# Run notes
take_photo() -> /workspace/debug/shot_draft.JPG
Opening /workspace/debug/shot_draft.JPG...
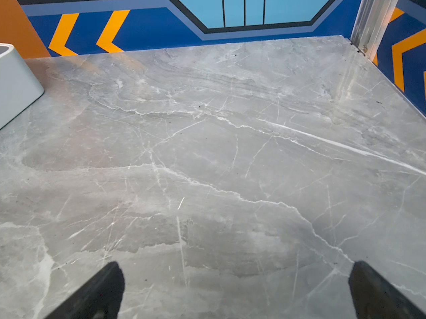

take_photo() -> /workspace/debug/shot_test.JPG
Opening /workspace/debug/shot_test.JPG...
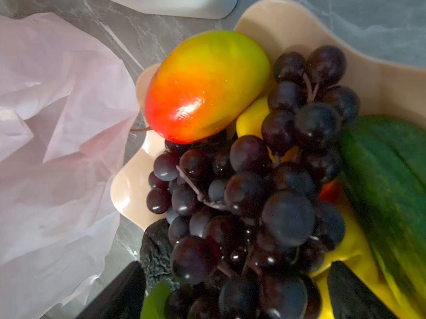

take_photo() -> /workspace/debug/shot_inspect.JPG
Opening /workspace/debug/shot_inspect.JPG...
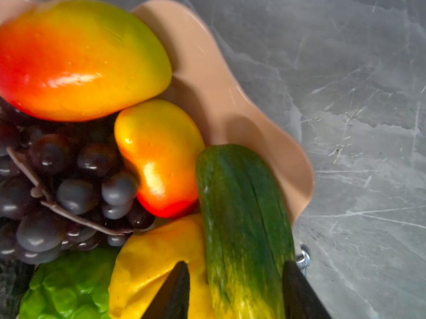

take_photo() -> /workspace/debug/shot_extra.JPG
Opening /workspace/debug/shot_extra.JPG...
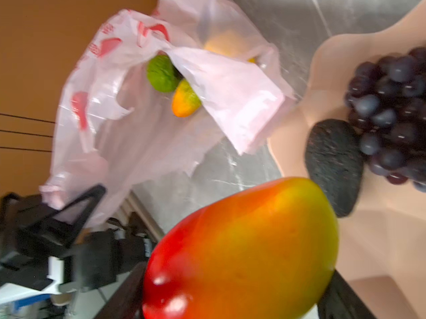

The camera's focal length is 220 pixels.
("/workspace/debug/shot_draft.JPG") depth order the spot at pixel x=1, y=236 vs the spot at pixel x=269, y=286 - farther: spot at pixel x=1, y=236
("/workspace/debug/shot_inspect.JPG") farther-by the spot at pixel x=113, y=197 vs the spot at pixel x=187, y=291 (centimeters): 2
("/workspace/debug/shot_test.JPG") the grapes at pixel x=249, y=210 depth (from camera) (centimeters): 9
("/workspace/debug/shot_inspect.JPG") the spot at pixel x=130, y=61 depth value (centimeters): 11
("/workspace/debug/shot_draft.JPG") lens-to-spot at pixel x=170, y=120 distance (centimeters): 28
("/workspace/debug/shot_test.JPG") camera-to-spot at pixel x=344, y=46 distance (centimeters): 10
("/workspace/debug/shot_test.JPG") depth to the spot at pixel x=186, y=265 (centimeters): 10
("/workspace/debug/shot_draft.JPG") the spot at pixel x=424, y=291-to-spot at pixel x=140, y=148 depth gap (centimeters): 11
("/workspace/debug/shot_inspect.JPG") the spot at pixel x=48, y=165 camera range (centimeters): 11
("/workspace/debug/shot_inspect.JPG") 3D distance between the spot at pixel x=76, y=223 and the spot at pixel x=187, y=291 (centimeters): 7
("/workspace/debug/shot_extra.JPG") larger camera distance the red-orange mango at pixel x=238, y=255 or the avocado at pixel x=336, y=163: avocado
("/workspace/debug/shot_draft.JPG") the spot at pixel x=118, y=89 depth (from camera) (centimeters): 33
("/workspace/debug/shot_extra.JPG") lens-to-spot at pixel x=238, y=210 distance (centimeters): 8
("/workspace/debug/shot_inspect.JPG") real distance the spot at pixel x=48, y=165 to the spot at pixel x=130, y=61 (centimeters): 6
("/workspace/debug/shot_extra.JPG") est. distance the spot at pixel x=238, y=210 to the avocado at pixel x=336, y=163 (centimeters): 15
